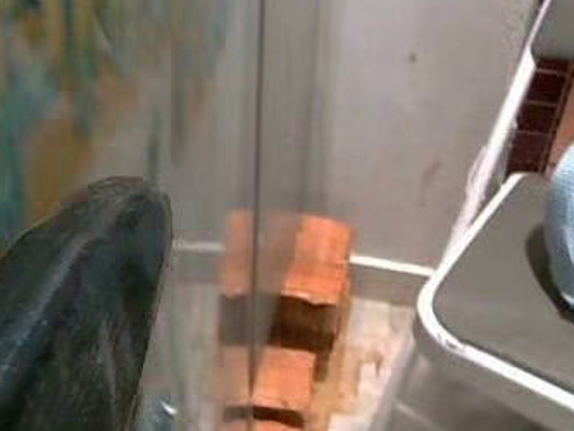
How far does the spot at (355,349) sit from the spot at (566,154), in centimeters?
57.2 cm

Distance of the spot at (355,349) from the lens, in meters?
1.190 m

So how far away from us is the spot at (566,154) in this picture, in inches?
28.9 in

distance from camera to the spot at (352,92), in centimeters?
105.5 cm

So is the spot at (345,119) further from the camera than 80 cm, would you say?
yes

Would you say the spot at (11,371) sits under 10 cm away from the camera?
yes

